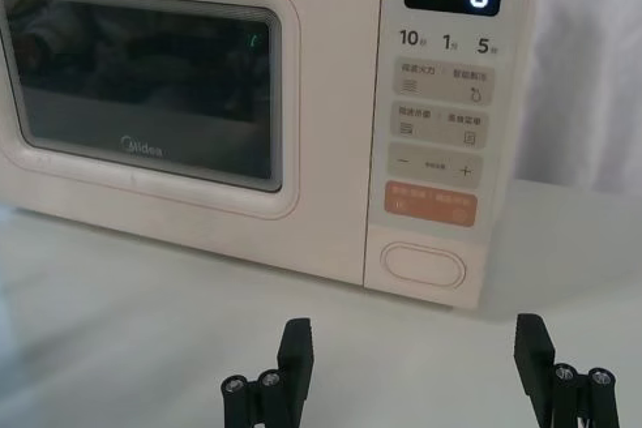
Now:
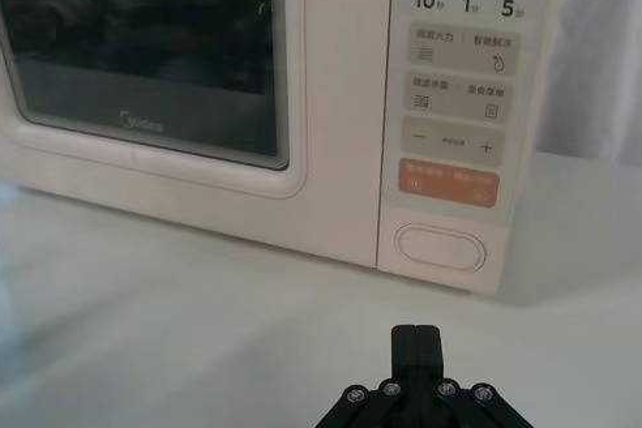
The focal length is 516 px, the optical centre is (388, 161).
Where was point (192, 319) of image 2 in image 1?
[187, 333]
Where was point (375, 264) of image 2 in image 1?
[362, 281]
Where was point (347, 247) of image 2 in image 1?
[336, 265]
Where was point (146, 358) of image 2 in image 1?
[144, 369]
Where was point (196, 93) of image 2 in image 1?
[196, 119]
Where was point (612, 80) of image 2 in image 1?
[586, 111]
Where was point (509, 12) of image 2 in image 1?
[484, 49]
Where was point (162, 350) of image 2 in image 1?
[159, 362]
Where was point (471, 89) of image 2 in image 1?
[451, 118]
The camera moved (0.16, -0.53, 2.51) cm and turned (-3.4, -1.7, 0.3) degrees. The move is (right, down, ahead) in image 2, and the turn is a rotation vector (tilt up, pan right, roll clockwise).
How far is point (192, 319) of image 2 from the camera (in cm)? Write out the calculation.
Match in image 1: (187, 333)
Lens distortion: small
Corrected for the turn = (187, 333) rotated by (3.4, 1.7, -0.3) degrees = (209, 299)
Parallax in y = 299 − 319 = -20 px
Pixels from centre = 299 − 161 = 138 px
Depth = (focal length × move down − pixels from centre × move ahead) / parallax = (516 × (-0.53) − 138 × 2.51) / (-20) = (-273.48 − 346.38) / (-20) = -619.86 / (-20) = 31.0 cm
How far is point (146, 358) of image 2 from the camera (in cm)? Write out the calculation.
Match in image 1: (144, 369)
Lens distortion: small
Corrected for the turn = (144, 369) rotated by (3.4, 1.7, -0.3) degrees = (168, 333)
Parallax in y = 333 − 358 = -25 px
Pixels from centre = 333 − 161 = 172 px
Depth = (focal length × move down − pixels from centre × move ahead) / parallax = (516 × (-0.53) − 172 × 2.51) / (-25) = (-273.48 − 431.72) / (-25) = -705.2 / (-25) = 28.2 cm
